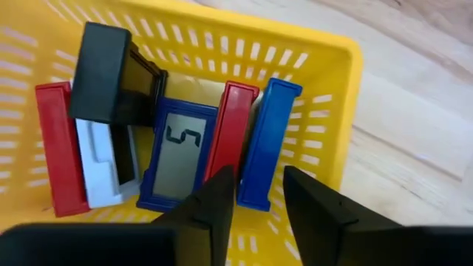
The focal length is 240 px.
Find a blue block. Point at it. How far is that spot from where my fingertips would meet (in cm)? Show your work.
Where the fingertips would meet: pixel (260, 175), depth ~ 10.9 cm
Blue block: pixel (283, 91), depth ~ 10.8 cm
Ahead = object depth - fingertip depth = 10.8 - 10.9 = -0.1 cm
Right of the fingertips ~ 1.0 cm
Down from the fingertips ~ -3.8 cm
Straight-line distance = sqrt(ahead**2 + right**2 + down**2) = sqrt((-0.1)**2 + 1.0**2 + (-3.8)**2) = 3.9 cm
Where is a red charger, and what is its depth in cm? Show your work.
Pixel: (53, 92)
Opposite edges: (51, 83), (72, 214)
Span in pixels = sqrt((72 - 51)**2 + (214 - 83)**2) = 133 px
Real span ~ 6.0 cm
Distance from the camera = focal length * real span / span in pixels = 240 * 6.0 / 133 = 10.8 cm
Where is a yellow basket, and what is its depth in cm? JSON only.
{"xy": [212, 44], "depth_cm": 10.6}
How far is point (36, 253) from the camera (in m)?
0.037
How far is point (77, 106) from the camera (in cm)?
8.1
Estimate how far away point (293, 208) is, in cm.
9.0
